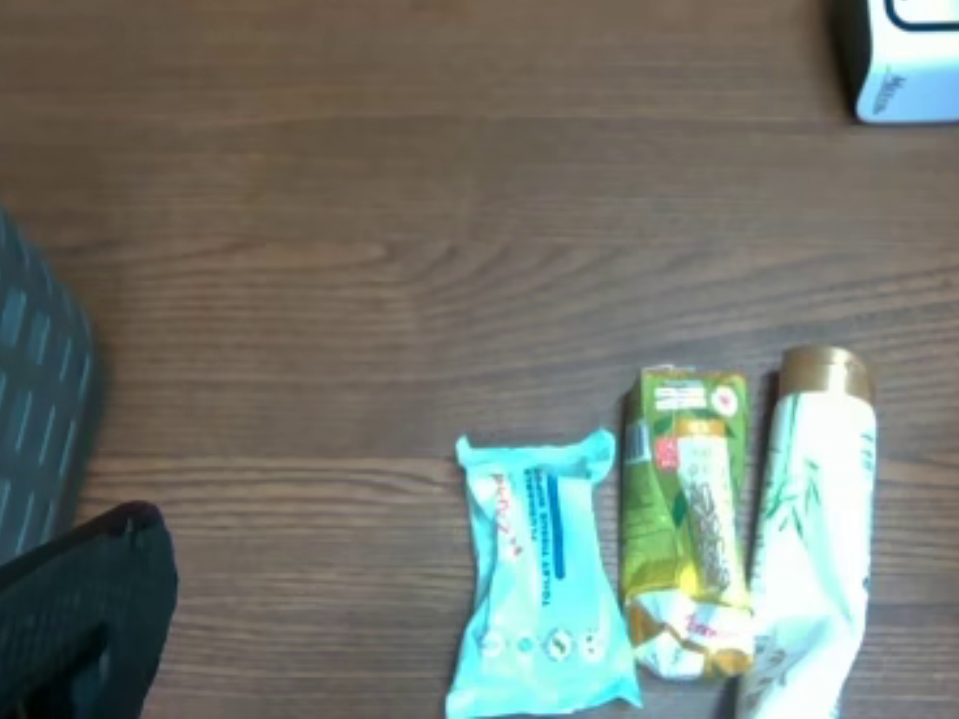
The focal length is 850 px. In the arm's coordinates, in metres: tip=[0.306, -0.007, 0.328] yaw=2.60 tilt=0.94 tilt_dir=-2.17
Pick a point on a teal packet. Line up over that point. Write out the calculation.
Teal packet: pixel (543, 665)
Spot straight below the gripper: (543, 655)
Error right in the picture ≈ 0.000 m
Error up in the picture ≈ -0.004 m
Picture right, in the arm's axes = (cos(yaw), sin(yaw)) = (cos(2.60), sin(2.60)) = (-0.857, 0.516)
Picture up, in the arm's axes = (-sin(yaw), cos(yaw)) = (-0.516, -0.857)
Move = error right × picture right + error up × picture up = 0.000 × (-0.857, 0.516) + (-0.004) × (-0.516, -0.857) = (0.002, 0.003) m
Goal = tip + move = (0.306, -0.007) + (0.002, 0.003) = (0.308, -0.004) m
Length of the move = √(0.002² + 0.003²) = 0.004 m
Already lined up (within 0.02 m)? 0.004 < 0.02, so yes
